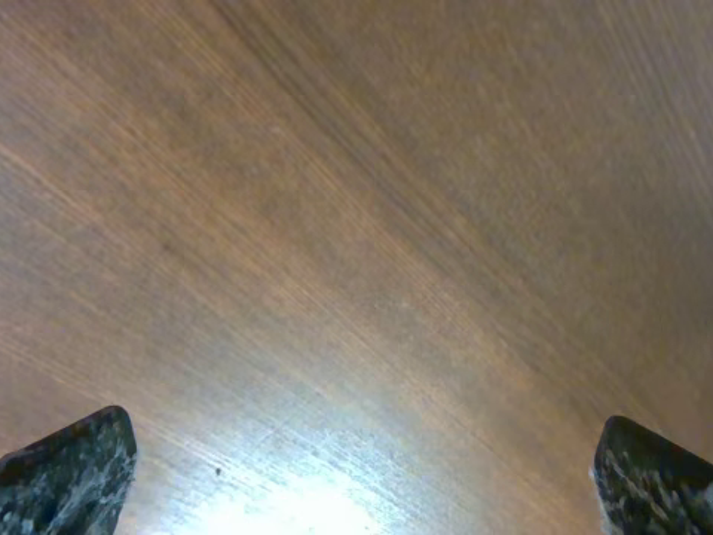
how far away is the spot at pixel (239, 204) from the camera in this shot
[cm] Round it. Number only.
25
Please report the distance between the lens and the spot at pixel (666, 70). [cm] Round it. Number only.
30
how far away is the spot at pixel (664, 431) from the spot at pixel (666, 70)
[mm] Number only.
286
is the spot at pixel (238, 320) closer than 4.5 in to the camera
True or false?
false
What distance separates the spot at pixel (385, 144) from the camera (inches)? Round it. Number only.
10
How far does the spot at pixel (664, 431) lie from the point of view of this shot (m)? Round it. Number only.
0.39
